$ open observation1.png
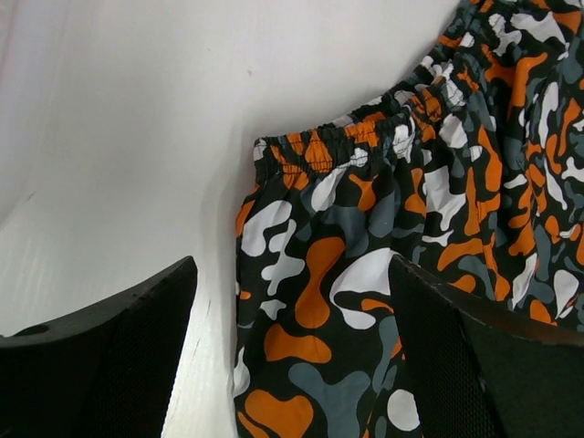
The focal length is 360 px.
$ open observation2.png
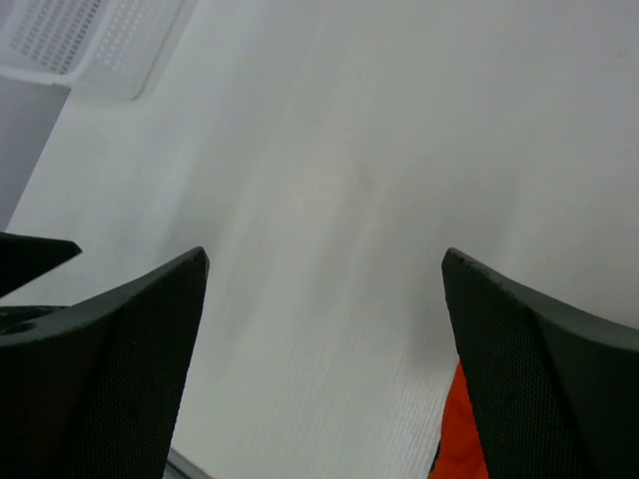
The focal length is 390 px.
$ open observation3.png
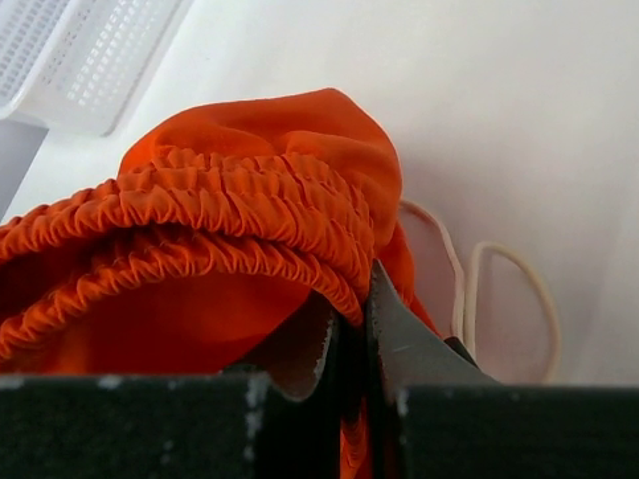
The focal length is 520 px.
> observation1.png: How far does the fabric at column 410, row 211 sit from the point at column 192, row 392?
The point at column 192, row 392 and the fabric at column 410, row 211 sit about 17.4 cm from each other.
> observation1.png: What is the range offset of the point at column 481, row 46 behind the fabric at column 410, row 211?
Behind the fabric at column 410, row 211, at a greater camera distance, sits the point at column 481, row 46, by 6.7 cm.
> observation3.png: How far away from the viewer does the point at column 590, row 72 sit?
The camera is separated from the point at column 590, row 72 by 31.5 cm.
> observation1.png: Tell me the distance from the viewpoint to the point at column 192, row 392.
The point at column 192, row 392 appears at a camera distance of 21.5 cm.
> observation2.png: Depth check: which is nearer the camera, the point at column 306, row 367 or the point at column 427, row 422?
Of the two, the point at column 306, row 367 and the point at column 427, row 422, the one nearest the camera is the point at column 427, row 422.
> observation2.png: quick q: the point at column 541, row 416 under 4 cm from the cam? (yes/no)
no
